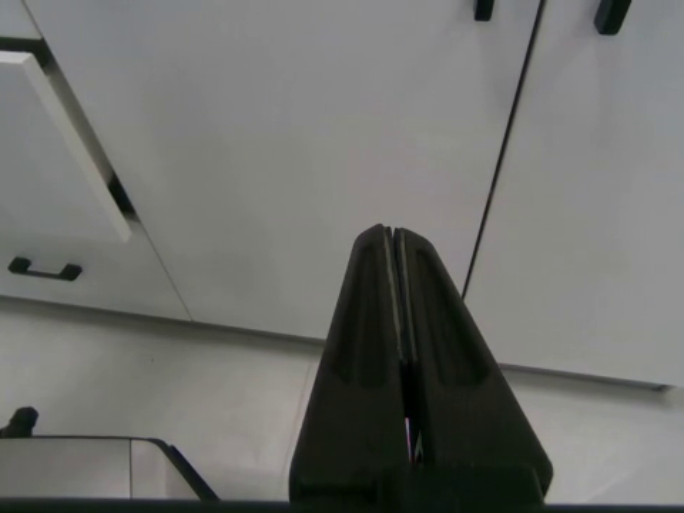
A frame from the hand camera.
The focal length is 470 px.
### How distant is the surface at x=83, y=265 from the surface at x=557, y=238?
57.6cm

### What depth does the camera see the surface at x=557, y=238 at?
45.0cm

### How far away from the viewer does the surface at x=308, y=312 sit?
61.7cm

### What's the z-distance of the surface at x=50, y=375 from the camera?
73.2cm

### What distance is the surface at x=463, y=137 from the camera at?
38.0cm

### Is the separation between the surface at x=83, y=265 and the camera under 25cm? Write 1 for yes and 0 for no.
0

